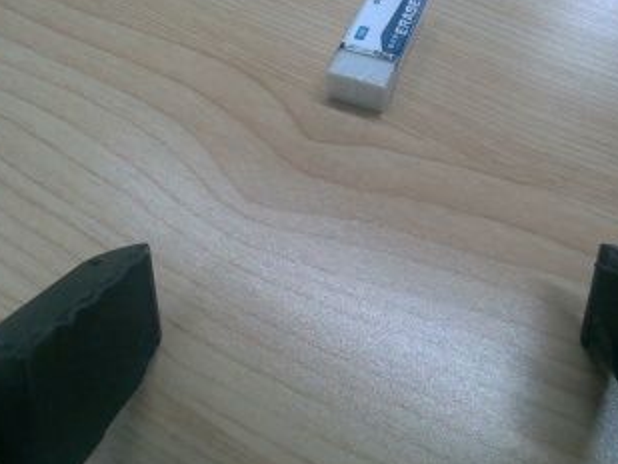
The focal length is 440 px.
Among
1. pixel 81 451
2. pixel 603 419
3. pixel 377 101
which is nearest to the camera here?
pixel 81 451

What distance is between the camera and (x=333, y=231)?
0.108 meters

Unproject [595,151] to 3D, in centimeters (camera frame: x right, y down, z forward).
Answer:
(7.9, -2.2, 11.5)

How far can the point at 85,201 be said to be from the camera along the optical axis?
116 millimetres

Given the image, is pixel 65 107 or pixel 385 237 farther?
pixel 65 107

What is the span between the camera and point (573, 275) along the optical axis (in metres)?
0.100

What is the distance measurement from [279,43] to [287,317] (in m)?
0.089

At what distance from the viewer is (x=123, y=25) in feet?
0.479

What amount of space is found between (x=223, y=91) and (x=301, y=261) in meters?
0.060

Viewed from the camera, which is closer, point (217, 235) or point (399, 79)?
point (217, 235)

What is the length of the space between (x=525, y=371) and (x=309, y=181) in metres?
0.068

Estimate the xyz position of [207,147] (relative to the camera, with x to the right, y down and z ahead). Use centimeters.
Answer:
(-2.8, -2.3, 12.2)

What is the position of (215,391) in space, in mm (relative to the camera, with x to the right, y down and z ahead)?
(-20, 34, 93)

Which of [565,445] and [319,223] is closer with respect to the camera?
[565,445]

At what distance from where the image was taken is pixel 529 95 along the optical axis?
0.125 m

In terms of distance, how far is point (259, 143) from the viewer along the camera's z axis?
0.122 metres

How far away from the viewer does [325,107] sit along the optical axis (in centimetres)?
12.7

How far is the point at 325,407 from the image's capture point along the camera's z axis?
0.090 meters

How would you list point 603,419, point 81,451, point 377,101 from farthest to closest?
1. point 377,101
2. point 603,419
3. point 81,451

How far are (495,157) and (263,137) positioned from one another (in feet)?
0.210

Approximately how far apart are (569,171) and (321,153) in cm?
6.7

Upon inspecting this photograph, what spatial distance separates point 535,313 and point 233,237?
7.3 cm

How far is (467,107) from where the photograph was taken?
0.124 metres
